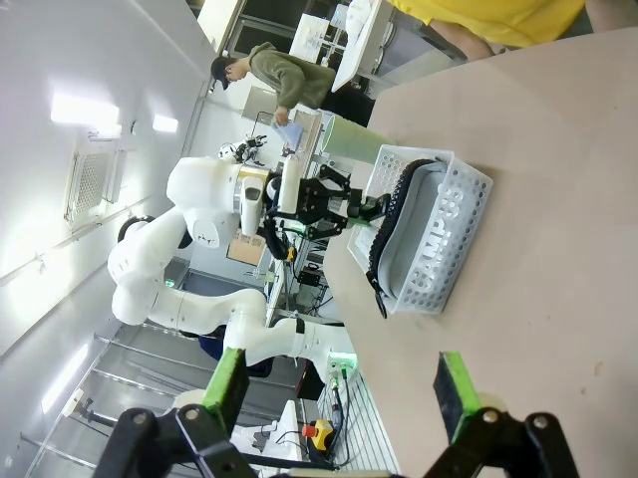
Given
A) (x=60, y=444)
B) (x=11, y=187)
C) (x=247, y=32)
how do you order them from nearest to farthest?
(x=11, y=187) < (x=60, y=444) < (x=247, y=32)

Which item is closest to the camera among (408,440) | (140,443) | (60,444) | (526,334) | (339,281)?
(140,443)

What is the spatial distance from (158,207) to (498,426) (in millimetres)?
4583

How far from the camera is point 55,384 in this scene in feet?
7.11

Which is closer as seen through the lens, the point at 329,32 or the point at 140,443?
the point at 140,443

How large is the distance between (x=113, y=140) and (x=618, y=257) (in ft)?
10.54

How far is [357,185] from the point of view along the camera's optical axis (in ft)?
3.30

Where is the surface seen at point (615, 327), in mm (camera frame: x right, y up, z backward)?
(227, -62, -205)

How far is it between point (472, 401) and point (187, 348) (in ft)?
11.84

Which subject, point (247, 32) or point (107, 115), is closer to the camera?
point (107, 115)

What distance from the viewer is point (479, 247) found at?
0.41 meters

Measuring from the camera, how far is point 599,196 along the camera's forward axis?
0.812 feet

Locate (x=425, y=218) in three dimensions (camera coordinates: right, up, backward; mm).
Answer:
(137, 36, -453)

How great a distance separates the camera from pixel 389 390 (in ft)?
1.74

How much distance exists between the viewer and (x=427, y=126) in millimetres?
648

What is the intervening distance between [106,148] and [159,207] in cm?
172.3

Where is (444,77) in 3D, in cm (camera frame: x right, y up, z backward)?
(23.9, 32.5, -61.4)

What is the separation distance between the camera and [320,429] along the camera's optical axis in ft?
3.12

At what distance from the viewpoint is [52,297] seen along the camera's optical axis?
7.066 ft

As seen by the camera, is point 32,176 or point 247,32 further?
point 247,32

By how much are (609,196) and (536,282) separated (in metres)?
0.11

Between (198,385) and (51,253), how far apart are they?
166.4cm

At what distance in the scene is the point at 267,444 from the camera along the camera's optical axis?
1.18m
